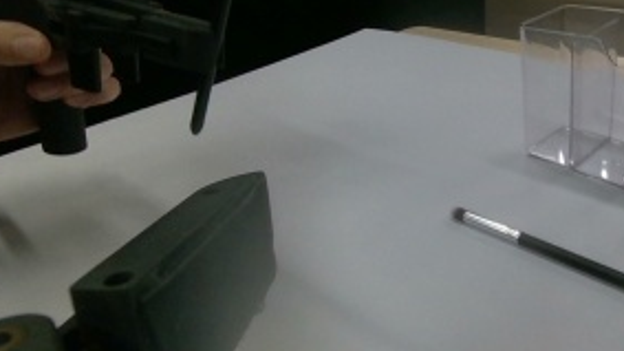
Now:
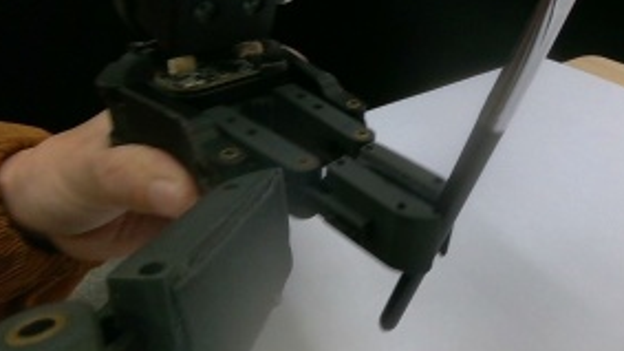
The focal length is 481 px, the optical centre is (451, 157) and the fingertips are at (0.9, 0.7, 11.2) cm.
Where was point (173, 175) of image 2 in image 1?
[30, 32]
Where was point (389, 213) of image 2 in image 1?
[183, 31]
